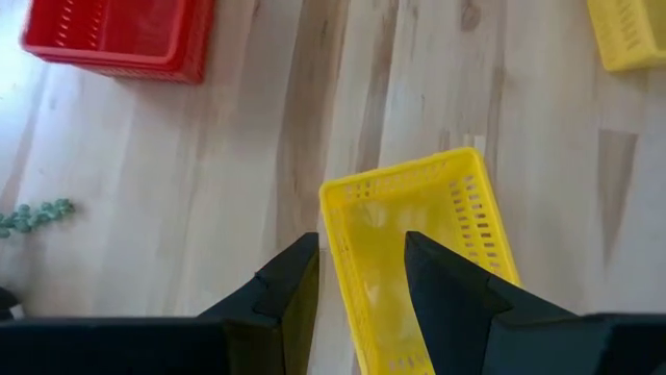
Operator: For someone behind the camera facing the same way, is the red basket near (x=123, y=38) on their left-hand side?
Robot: yes
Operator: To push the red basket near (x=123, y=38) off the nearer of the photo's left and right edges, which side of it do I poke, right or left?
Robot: right
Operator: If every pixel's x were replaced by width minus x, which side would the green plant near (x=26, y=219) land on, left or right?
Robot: right
